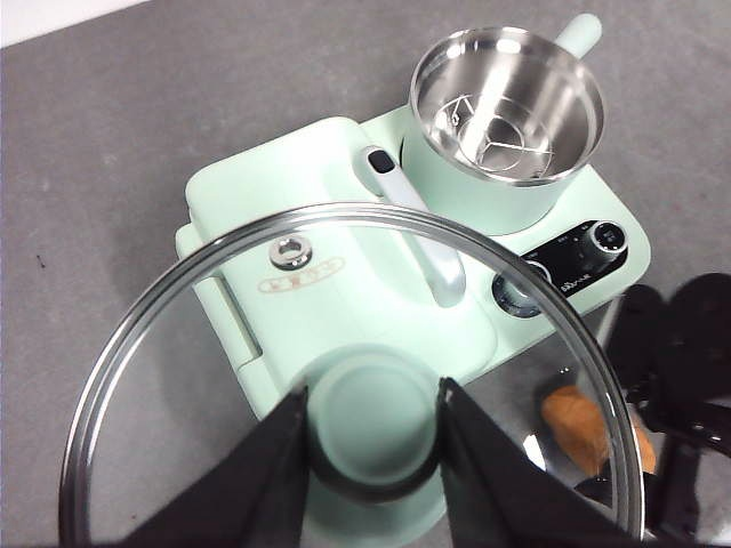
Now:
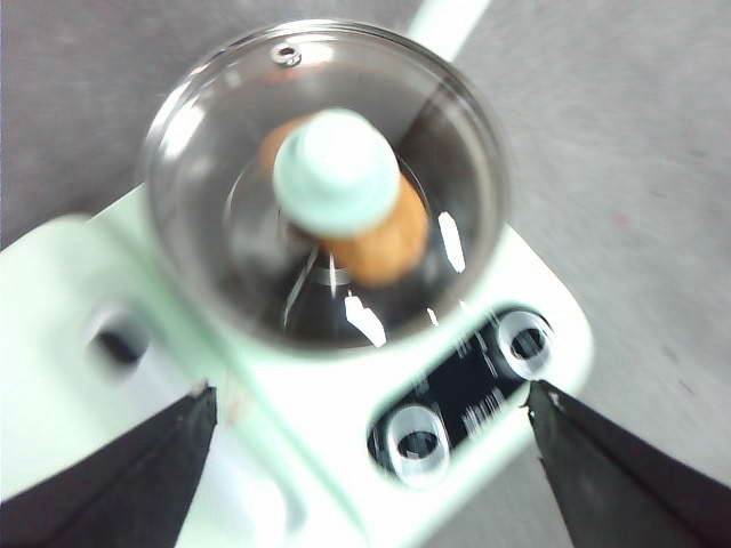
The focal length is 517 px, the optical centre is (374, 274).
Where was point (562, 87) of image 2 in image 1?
[638, 122]
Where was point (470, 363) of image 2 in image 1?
[567, 248]
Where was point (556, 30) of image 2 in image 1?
[636, 89]
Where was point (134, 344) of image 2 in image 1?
[391, 160]
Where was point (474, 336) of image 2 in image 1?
[569, 231]
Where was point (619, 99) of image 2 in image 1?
[679, 135]
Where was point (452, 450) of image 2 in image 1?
hidden
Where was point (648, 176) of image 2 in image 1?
[698, 185]
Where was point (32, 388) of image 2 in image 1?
[314, 194]
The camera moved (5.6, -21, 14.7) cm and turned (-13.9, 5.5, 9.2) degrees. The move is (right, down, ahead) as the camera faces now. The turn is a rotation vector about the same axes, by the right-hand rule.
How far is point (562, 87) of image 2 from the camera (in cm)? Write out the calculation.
In image 1: (638, 122)
Lens distortion: small
With the camera's turn undone = (638, 122) rotated by (13.9, -5.5, -9.2) degrees = (565, -58)
Shift in y = -58 − 87 = -145 px
Pixels from centre = -58 − 274 = -332 px
Depth = (focal length × move down − pixels from centre × move ahead) ÷ shift = (517 × (-21) − (-332) × 14.7) ÷ (-145) = (-10857 − (-4880.4)) ÷ (-145) = -5976.6 ÷ (-145) = 41.2 cm
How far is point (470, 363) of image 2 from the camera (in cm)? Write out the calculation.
In image 1: (567, 248)
Lens distortion: small
With the camera's turn undone = (567, 248) rotated by (13.9, -5.5, -9.2) degrees = (503, 94)
Shift in y = 94 − 363 = -269 px
Pixels from centre = 94 − 274 = -180 px
Depth = (focal length × move down − pixels from centre × move ahead) ÷ shift = (517 × (-21) − (-180) × 14.7) ÷ (-269) = (-10857 − (-2646)) ÷ (-269) = -8211 ÷ (-269) = 30.5 cm
